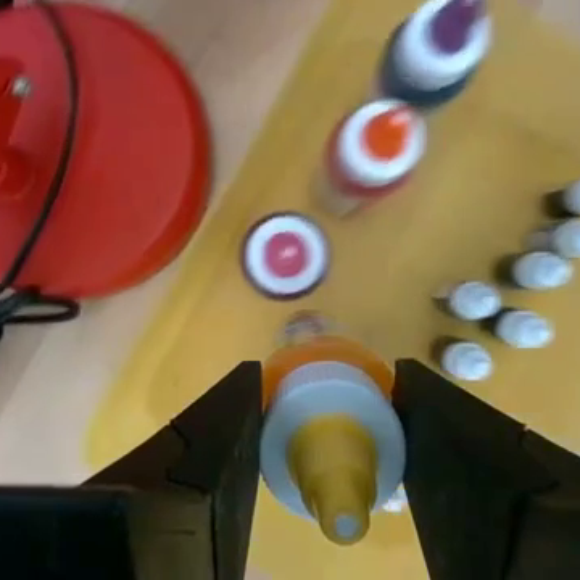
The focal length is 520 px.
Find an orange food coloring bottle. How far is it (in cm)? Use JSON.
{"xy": [331, 432], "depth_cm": 8.5}
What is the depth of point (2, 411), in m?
0.28
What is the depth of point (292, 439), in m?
0.09
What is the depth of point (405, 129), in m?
0.18
